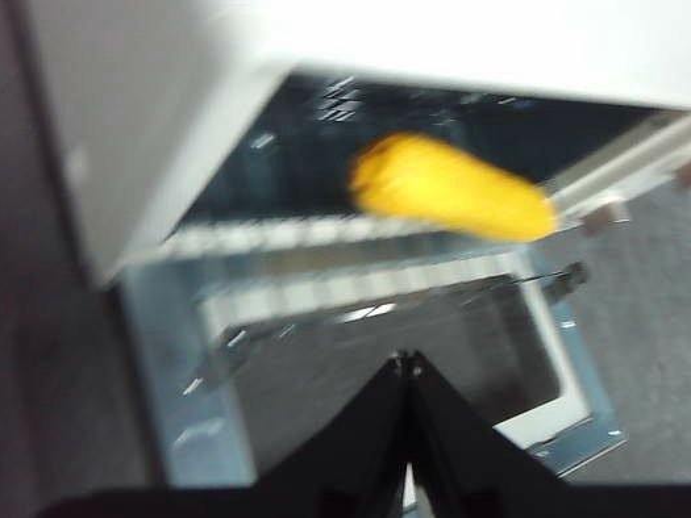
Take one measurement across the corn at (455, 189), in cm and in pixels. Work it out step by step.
True span ≈ 3.8 cm
Endpoints: (448, 227), (463, 151)
Span in the image = sqrt((463 - 448)^2 + (227 - 151)^2) = 77 px
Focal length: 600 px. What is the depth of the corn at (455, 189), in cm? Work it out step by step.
Distance = focal length * true span / span in the image = 600 * 3.8 / 77 = 29.6 cm
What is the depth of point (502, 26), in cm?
20.5
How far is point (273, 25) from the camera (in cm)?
14.5
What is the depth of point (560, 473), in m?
0.353
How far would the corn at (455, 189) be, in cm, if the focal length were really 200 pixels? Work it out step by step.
Distance = focal length * true span / span in the image = 200 * 3.8 / 77 = 9.9 cm
